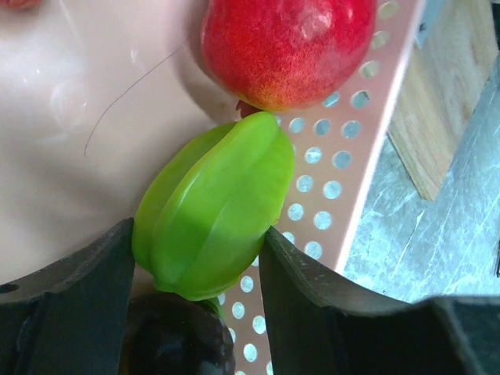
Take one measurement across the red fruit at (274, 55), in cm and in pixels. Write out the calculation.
Real size ~ 7.1 cm
Endpoints: (203, 55), (364, 55)
Size in pixels = 364 - 203 = 161 px
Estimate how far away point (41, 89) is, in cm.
13.7
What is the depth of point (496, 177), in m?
0.573
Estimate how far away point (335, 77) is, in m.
0.148
